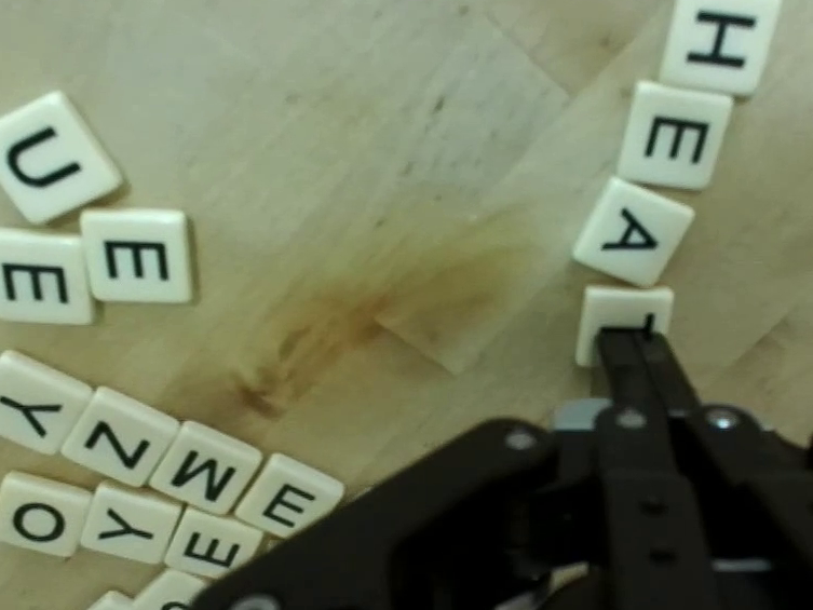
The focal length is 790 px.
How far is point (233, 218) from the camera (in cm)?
15.4
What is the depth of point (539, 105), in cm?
14.9
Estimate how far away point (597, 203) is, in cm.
15.8
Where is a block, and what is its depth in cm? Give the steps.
Pixel: (38, 148)
Opposite edges: (4, 188), (89, 129)
Span in the image = sqrt((89 - 4)**2 + (188 - 129)**2) = 103 px
Actual span ~ 1.9 cm
Distance = focal length * actual span / span in the image = 790 * 1.9 / 103 = 14.6 cm
